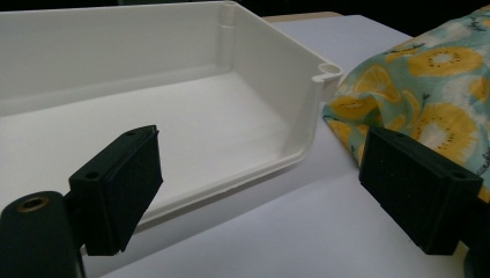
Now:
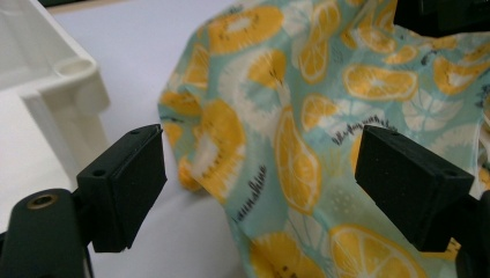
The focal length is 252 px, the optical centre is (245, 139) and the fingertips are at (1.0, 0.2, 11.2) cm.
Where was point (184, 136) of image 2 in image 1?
[353, 130]
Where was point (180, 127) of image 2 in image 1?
[347, 125]
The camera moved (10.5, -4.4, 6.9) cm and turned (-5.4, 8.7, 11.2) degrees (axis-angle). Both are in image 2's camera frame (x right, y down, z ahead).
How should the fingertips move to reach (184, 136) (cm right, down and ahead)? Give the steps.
Match in image 1: (353, 130)
Lens distortion: small
Without the rotation = (353, 130) rotated by (5.4, -8.7, -11.2) degrees = (305, 91)
Parallax in x = 305 − 184 = 121 px
Pixels from centre = 305 − 245 = 60 px
Depth = (focal length × move right − pixels from centre × move ahead) / parallax = (252 × 10.5 − 60 × 6.9) / 121 = (2646 − 414) / 121 = 2232 / 121 = 18.4 cm
Right of the camera = (x − centre x) × depth / focal length = (184 − 245) × 18.4 / 252 = -4.5 cm
Down from the camera = (y − centre y) × depth / focal length = (136 − 139) × 18.4 / 252 = -0.2 cm
Offset = (right, down, depth) − fingertips = (-4.5, -0.2, 18.4) − (1.0, 0.2, 11.2) = (-5.5, -0.4, 7.2) cm
Would closing now pinch that exact spot? no
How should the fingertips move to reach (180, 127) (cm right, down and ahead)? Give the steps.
Match in image 1: (347, 125)
Lens distortion: small
Without the rotation = (347, 125) rotated by (5.4, -8.7, -11.2) degrees = (299, 87)
Parallax in x = 299 − 180 = 119 px
Pixels from centre = 299 − 245 = 54 px
Depth = (focal length × move right − pixels from centre × move ahead) / parallax = (252 × 10.5 − 54 × 6.9) / 119 = (2646 − 372.6) / 119 = 2273.4 / 119 = 19.1 cm
Right of the camera = (x − centre x) × depth / focal length = (180 − 245) × 19.1 / 252 = -4.9 cm
Down from the camera = (y − centre y) × depth / focal length = (127 − 139) × 19.1 / 252 = -0.9 cm
Offset = (right, down, depth) − fingertips = (-4.9, -0.9, 19.1) − (1.0, 0.2, 11.2) = (-5.9, -1.1, 7.9) cm
Would closing now pinch that exact spot? no
